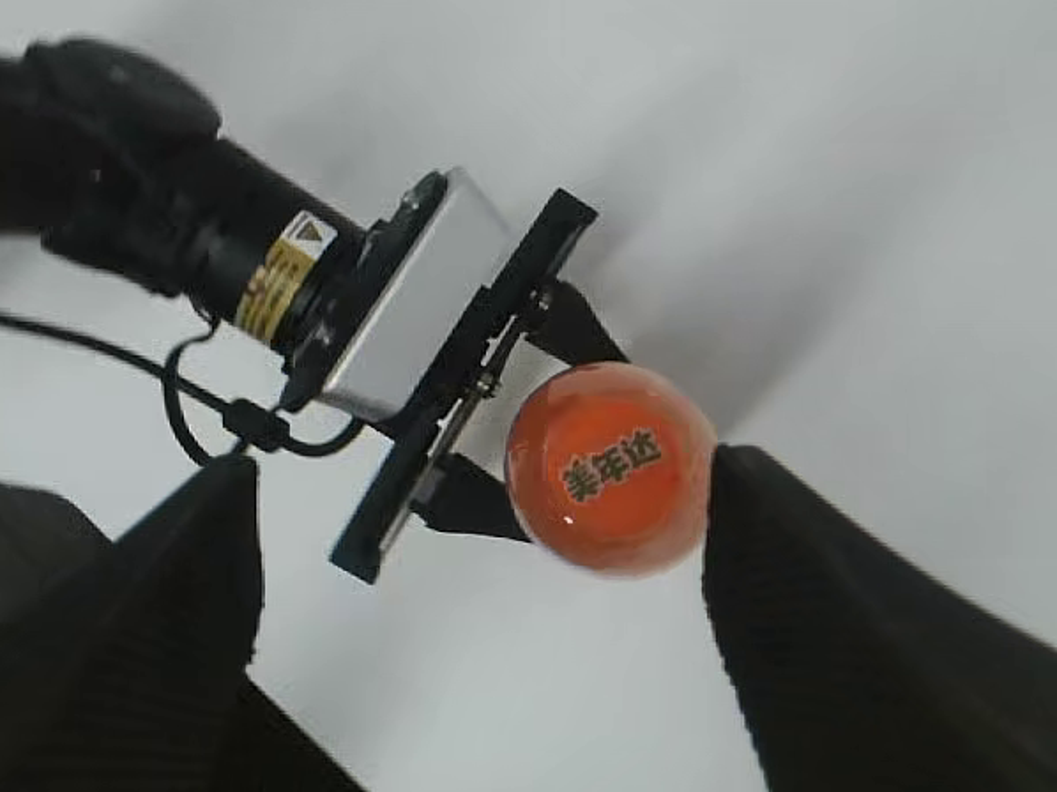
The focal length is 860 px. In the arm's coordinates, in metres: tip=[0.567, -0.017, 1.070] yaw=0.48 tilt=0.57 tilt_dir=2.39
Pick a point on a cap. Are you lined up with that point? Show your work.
Cap: pixel (610, 467)
Spot straight below the gripper: (546, 486)
Error right in the picture ~ 0.013 m
Error up in the picture ~ 0.004 m
Picture right, in the arm's axes = (cos(yaw), sin(yaw)) = (cos(0.48), sin(0.48)) = (0.887, 0.462)
Picture up, in the arm's axes = (-sin(yaw), cos(yaw)) = (-0.462, 0.887)
Move = error right * picture right + error up * picture up = 0.013 * (0.887, 0.462) + 0.004 * (-0.462, 0.887) = (0.010, 0.010) m
Goal = tip + move = (0.567, -0.017) + (0.010, 0.010) = (0.577, -0.007) m
Distance to move = sqrt(0.010**2 + 0.010**2) = 0.014 m
Lined up (within 0.02 m)? 0.014 < 0.02, so yes
